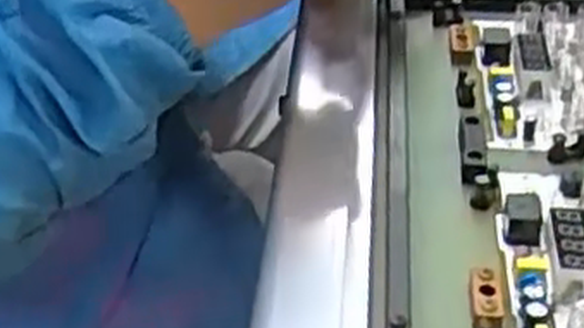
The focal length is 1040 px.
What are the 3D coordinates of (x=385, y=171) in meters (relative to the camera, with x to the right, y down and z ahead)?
(0.045, 0.004, 0.509)

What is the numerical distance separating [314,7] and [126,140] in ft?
0.550

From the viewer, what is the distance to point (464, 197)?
20.13 inches

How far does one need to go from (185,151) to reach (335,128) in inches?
9.73

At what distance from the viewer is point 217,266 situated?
2.472 feet

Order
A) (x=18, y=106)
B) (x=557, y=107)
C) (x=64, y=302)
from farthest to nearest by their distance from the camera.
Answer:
(x=64, y=302) > (x=557, y=107) > (x=18, y=106)

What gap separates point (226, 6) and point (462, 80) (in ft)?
0.455

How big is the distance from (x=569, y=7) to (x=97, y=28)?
1.023ft

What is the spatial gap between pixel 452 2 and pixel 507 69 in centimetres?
9.5

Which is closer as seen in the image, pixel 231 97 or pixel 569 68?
pixel 569 68

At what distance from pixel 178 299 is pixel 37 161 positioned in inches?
9.23

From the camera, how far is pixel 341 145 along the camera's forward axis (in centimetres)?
54.9

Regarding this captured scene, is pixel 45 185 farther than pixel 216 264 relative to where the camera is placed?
No

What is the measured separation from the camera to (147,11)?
52.6 centimetres

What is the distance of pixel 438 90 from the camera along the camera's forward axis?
22.91 inches

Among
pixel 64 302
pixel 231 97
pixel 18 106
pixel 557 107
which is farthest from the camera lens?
pixel 231 97

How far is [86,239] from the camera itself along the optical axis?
2.348 ft

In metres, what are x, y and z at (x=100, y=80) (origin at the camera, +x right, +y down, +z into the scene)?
(-0.095, -0.042, 0.516)

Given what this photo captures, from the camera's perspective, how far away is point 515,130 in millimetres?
554

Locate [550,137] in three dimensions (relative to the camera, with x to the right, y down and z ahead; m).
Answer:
(0.135, -0.014, 0.548)

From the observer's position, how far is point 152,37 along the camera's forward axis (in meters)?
0.517

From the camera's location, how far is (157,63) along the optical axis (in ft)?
1.733
